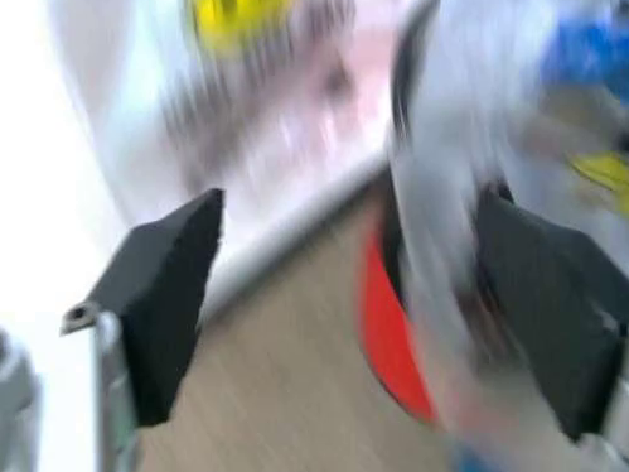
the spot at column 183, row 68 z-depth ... 34.9 centimeters
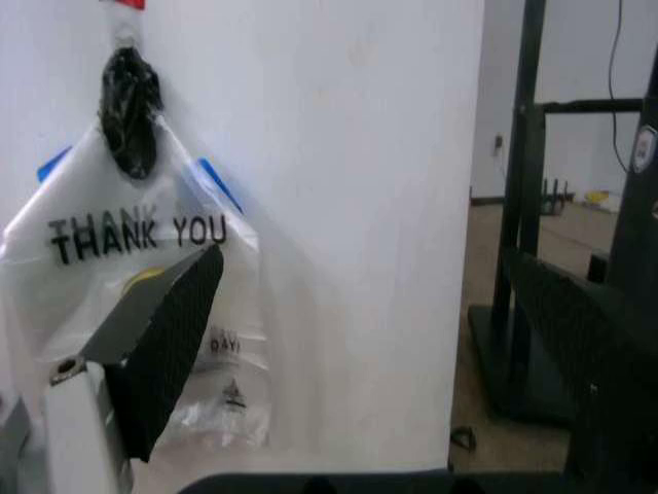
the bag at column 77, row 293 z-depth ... 45.3 centimeters
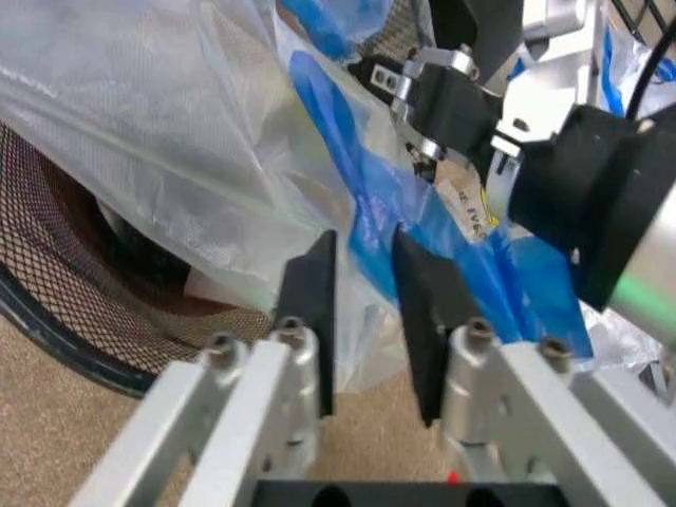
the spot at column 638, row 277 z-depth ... 12.5 centimeters
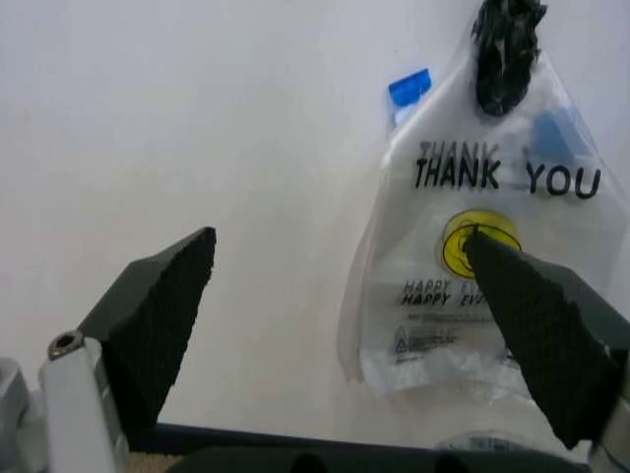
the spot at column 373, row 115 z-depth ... 43.8 centimeters
